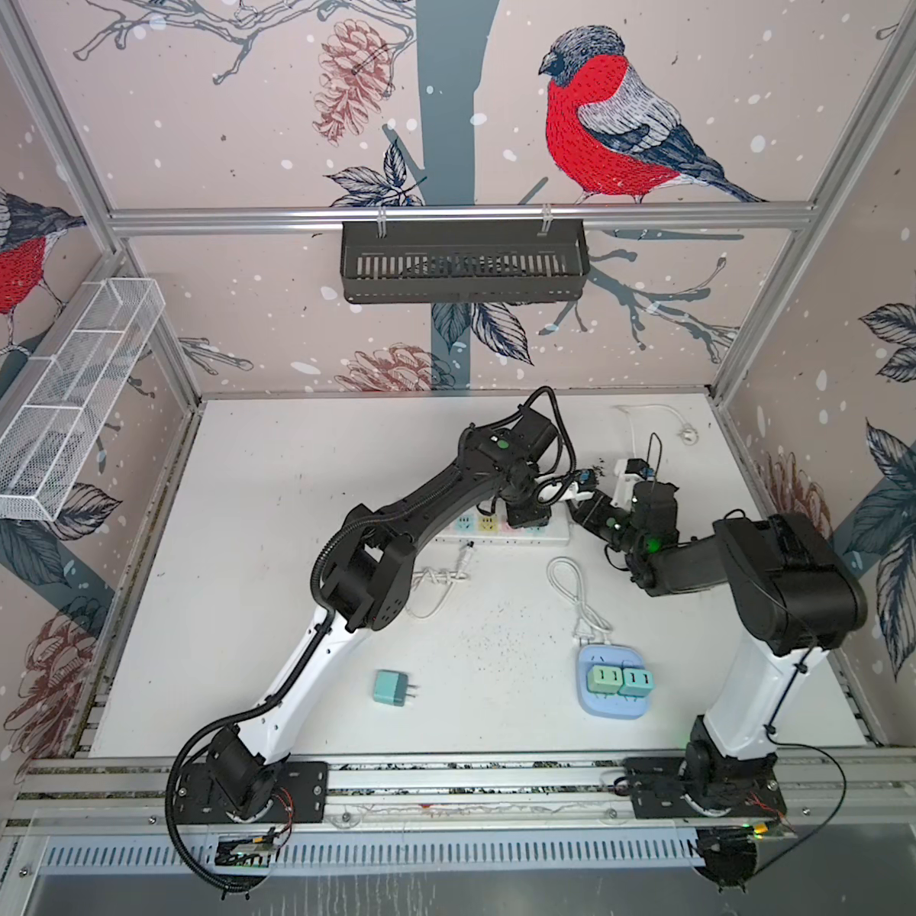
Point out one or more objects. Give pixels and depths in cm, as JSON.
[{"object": "teal charger", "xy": [390, 688], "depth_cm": 81.8}, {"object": "white wire mesh basket", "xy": [29, 478], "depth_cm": 70.9}, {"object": "aluminium base rail", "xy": [582, 793], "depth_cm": 75.8}]
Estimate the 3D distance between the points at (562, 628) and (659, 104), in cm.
82.6
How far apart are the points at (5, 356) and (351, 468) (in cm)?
57.3
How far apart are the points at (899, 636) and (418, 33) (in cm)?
109.6
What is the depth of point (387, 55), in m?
0.798
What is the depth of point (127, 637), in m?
0.900
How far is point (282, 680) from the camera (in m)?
0.645
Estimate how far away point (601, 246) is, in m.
1.019
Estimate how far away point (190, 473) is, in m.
1.120
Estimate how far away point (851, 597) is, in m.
0.517
